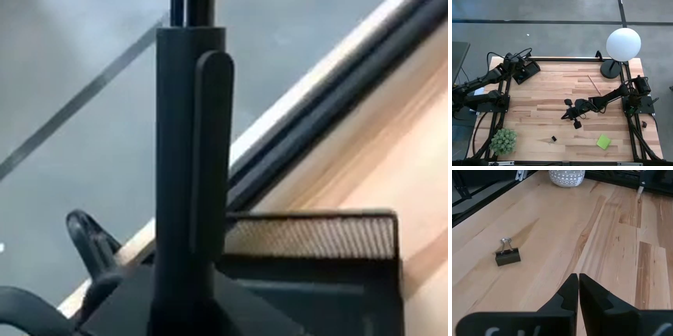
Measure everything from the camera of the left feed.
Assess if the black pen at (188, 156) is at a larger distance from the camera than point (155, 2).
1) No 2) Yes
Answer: 1)
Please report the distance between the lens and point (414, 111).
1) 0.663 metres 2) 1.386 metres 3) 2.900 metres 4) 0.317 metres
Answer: 4)
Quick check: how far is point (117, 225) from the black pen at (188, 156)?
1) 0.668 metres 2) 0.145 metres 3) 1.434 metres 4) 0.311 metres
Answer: 3)
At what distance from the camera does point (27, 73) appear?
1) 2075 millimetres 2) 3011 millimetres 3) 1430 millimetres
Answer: 1)
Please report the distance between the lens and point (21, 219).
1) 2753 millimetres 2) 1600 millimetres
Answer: 2)
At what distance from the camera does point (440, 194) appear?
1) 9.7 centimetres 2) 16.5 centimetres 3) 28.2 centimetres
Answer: 3)
